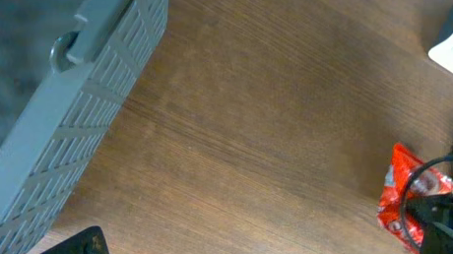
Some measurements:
Prompt: Compute the distance from the fingertips to the grey basket at (11, 204). Report lengths in cm.
Response: 13.3 centimetres

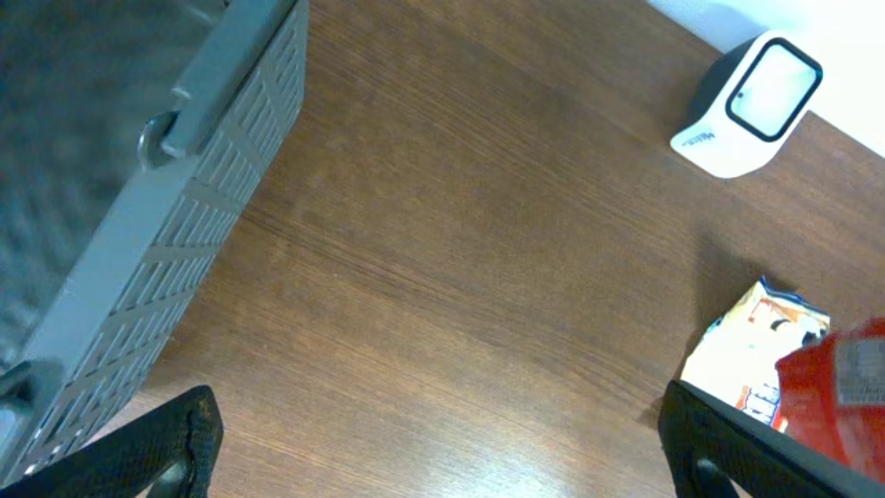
Prompt: Compute the distance from the fingertips to the grey basket at (78, 358). Report lengths in cm.
Response: 13.2 centimetres

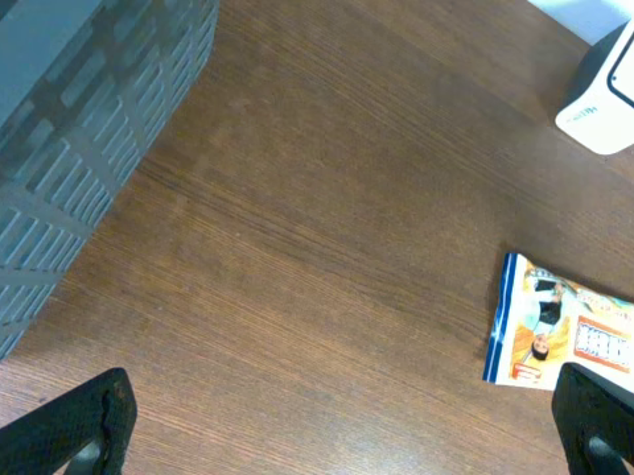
Prompt: Compute the distance from the fingertips to the grey basket at (48, 111). Report lengths in cm.
Response: 15.4 centimetres

